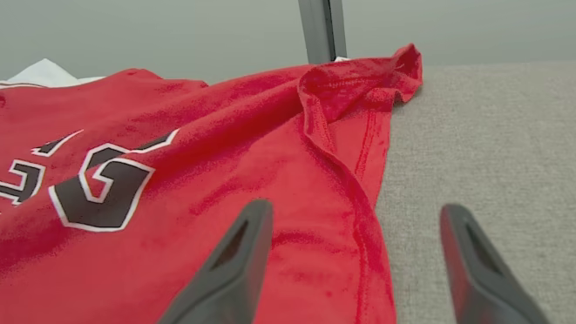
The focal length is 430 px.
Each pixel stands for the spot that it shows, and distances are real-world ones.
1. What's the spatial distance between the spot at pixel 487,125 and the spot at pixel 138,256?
about 0.221 metres
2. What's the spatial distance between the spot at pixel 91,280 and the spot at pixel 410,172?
about 0.171 metres
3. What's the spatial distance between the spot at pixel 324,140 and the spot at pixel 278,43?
about 0.473 metres
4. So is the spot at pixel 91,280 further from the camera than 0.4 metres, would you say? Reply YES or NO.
NO
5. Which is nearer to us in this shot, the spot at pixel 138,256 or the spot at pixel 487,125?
the spot at pixel 138,256
